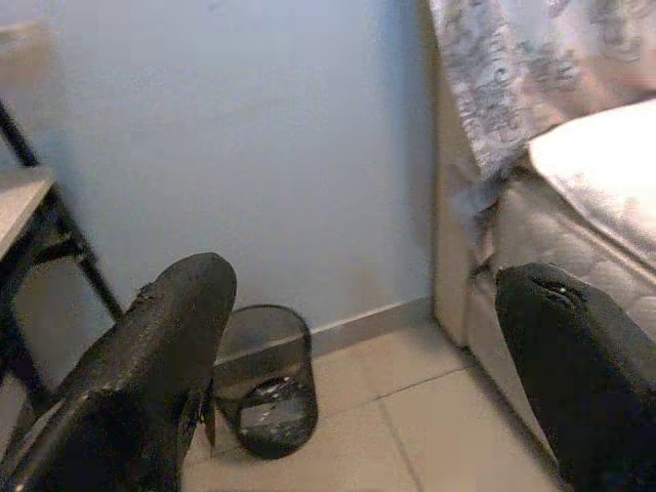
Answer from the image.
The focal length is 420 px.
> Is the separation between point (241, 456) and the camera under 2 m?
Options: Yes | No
Yes
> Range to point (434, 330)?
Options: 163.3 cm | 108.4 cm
108.4 cm
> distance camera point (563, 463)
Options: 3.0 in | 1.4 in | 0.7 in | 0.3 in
3.0 in
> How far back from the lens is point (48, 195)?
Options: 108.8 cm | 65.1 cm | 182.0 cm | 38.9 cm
65.1 cm
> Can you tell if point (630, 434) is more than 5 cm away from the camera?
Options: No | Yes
Yes
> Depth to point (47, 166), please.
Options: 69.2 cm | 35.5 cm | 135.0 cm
69.2 cm
